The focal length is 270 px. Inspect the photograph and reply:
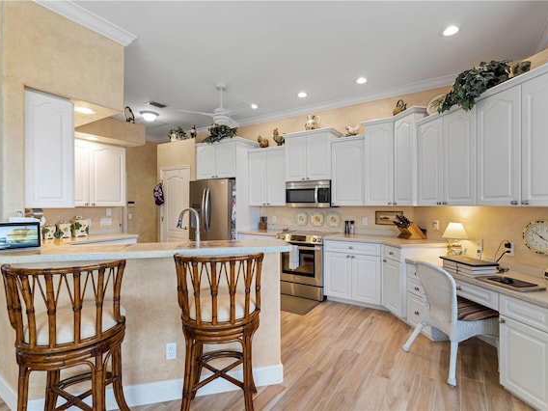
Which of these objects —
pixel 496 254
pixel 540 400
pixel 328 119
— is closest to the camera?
pixel 540 400

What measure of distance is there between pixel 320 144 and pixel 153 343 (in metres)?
3.35

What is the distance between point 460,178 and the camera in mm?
2681

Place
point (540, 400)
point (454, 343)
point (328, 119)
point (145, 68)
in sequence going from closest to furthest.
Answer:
point (540, 400)
point (454, 343)
point (145, 68)
point (328, 119)

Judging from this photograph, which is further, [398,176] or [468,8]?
[398,176]

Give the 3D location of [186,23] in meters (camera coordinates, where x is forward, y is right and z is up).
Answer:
(2.48, -0.79, 1.65)

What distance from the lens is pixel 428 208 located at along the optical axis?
11.8ft

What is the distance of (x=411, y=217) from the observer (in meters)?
3.84

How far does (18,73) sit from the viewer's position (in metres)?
2.07

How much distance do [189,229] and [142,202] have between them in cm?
179

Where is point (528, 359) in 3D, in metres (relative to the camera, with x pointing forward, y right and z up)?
(1.80, 1.75, -1.06)

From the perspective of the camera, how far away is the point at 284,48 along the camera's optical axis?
9.39 feet

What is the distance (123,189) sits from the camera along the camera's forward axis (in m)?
4.28

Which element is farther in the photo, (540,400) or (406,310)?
(406,310)

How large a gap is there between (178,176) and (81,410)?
404 centimetres

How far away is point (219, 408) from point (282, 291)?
8.12ft

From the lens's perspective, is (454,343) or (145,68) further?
(145,68)

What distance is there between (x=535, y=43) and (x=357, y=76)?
5.92ft

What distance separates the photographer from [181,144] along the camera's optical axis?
5.25m

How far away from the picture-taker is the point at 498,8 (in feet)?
7.30

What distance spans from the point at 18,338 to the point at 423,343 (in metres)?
3.16

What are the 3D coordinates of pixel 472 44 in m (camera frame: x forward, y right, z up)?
(2.75, 2.07, 1.68)

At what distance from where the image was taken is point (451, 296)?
6.99 ft
